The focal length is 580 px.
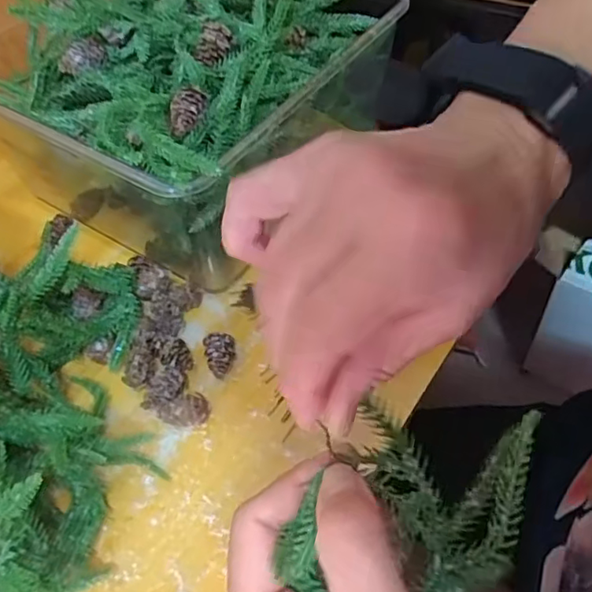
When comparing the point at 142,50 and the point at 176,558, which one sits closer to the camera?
the point at 176,558

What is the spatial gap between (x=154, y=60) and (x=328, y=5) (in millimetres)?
153

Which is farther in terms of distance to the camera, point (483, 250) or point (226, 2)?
point (226, 2)

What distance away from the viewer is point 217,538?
0.367m

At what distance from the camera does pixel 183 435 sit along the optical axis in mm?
412

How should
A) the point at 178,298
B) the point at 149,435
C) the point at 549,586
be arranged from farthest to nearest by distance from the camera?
the point at 178,298
the point at 149,435
the point at 549,586

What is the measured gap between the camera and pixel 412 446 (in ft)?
0.716

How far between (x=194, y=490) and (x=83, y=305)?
16.7 cm

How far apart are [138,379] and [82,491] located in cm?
8.4

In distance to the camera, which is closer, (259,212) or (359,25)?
(259,212)

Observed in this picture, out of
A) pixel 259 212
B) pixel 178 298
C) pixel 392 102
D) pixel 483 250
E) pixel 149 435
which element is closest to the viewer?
pixel 483 250

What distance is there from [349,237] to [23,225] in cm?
49.5

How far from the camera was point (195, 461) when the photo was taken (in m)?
0.401

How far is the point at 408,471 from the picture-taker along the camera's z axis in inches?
8.33

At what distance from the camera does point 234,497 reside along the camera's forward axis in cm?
38.5

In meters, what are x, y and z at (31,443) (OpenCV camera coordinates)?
(-0.175, 0.098, 0.385)

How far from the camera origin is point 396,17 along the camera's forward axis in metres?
0.475

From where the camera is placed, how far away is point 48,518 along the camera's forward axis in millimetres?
372

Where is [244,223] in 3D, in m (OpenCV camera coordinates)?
(-0.018, -0.025, 0.201)

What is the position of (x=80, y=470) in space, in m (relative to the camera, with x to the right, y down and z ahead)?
(-0.144, 0.116, 0.388)

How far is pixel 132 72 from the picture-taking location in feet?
1.446

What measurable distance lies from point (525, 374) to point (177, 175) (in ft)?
2.639

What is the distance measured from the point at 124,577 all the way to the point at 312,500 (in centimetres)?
21.5
